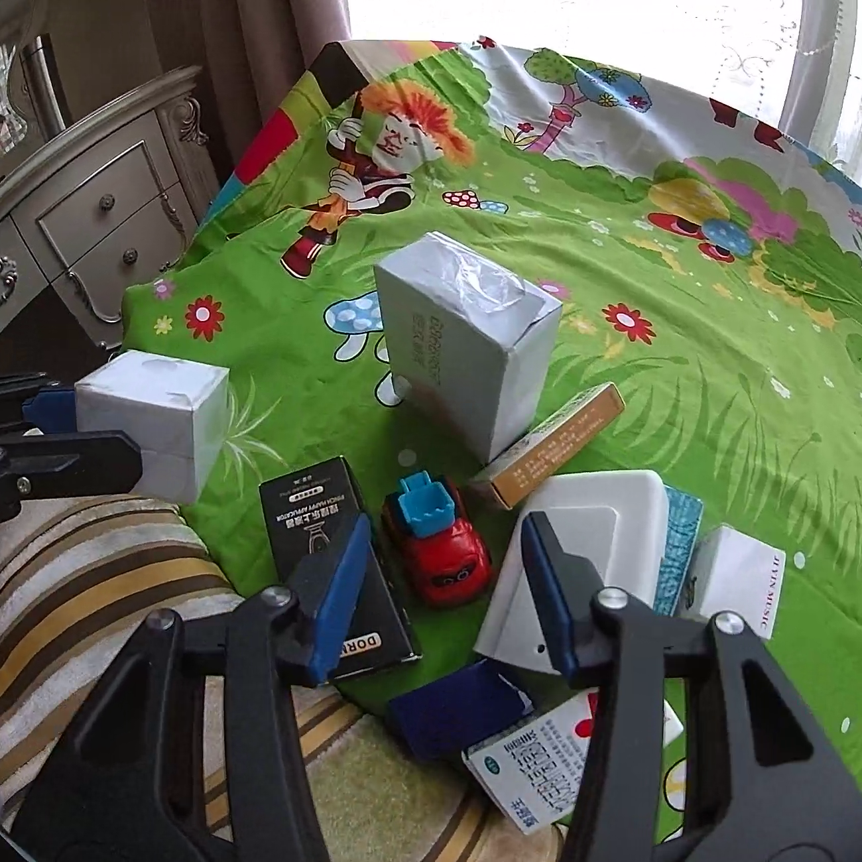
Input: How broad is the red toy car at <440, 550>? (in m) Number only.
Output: 0.030
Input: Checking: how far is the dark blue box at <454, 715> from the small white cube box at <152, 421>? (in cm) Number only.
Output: 13.7
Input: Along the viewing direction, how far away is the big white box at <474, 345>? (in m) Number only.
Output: 0.134
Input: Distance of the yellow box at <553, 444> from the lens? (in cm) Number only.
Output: 16.9
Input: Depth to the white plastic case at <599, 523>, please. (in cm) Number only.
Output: 13.7
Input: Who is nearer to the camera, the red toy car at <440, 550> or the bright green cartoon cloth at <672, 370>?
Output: red toy car
